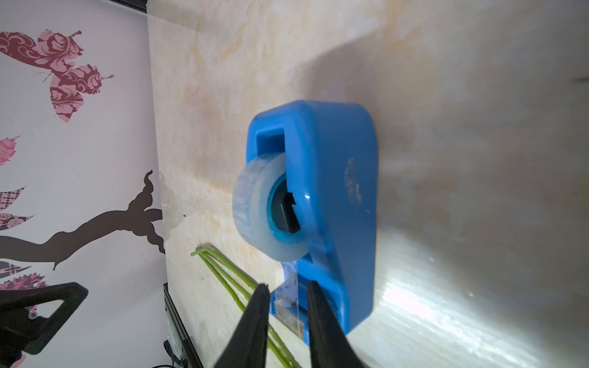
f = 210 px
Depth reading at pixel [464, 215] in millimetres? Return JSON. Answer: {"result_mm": 86}
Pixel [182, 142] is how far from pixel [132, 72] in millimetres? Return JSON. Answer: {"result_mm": 342}
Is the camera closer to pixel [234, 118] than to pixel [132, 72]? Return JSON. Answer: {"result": true}
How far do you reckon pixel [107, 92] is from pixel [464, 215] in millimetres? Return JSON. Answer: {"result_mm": 711}
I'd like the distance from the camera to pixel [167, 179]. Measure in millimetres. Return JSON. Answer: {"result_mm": 481}
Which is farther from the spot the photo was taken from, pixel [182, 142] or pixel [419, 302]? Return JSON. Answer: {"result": "pixel [182, 142]"}
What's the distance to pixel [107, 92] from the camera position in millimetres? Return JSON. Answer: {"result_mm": 516}
